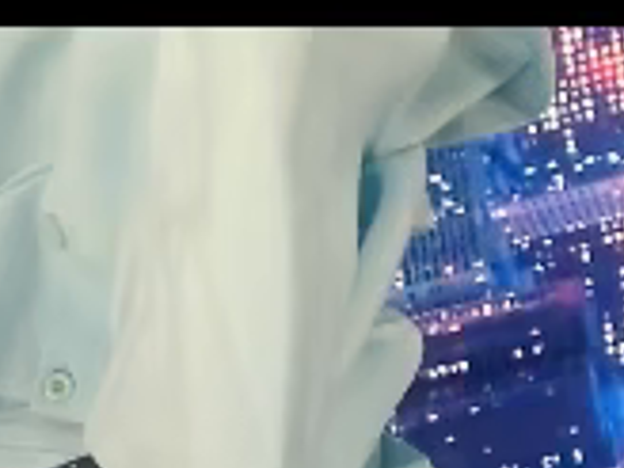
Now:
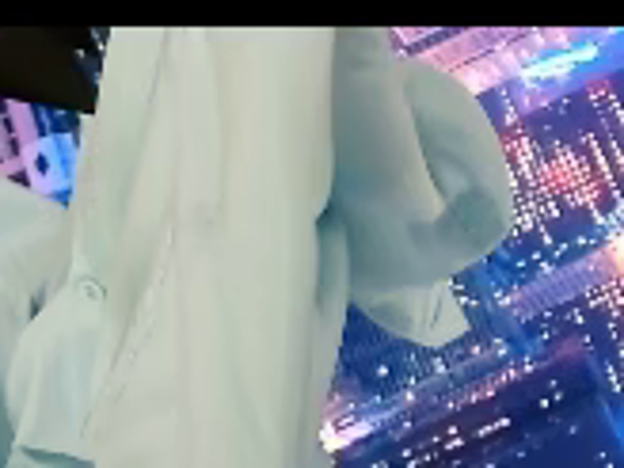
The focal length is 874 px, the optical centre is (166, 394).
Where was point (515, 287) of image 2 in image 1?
[516, 199]
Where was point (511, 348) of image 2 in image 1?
[493, 276]
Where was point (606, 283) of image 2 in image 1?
out of view
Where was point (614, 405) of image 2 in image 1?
[602, 371]
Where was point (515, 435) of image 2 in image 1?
[472, 385]
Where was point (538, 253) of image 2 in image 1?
[555, 161]
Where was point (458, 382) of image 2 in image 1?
[418, 305]
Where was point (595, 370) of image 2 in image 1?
[590, 324]
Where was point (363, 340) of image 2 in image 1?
hidden
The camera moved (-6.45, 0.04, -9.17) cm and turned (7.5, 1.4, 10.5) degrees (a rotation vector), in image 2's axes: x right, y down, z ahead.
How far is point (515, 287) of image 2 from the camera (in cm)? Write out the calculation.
Match in image 1: (516, 199)
Lens distortion: small
With the camera's turn undone = (516, 199) rotated by (-7.5, -1.4, -10.5) degrees = (454, 261)
Shift in x = 454 − 515 = -61 px
Pixels from centre = 454 − 166 = 288 px
Depth = (focal length × move right − pixels from centre × move ahead) / shift = (874 × (-6.45) − 288 × (-9.17)) / (-61) = (-5637.3 − (-2640.96)) / (-61) = -2996.34 / (-61) = 49.1 cm
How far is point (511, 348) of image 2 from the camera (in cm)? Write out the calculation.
Match in image 1: (493, 276)
Lens distortion: small
With the camera's turn undone = (493, 276) rotated by (-7.5, -1.4, -10.5) degrees = (449, 337)
Shift in x = 449 − 511 = -62 px
Pixels from centre = 449 − 166 = 283 px
Depth = (focal length × move right − pixels from centre × move ahead) / shift = (874 × (-6.45) − 283 × (-9.17)) / (-62) = (-5637.3 − (-2595.11)) / (-62) = -3042.19 / (-62) = 49.1 cm
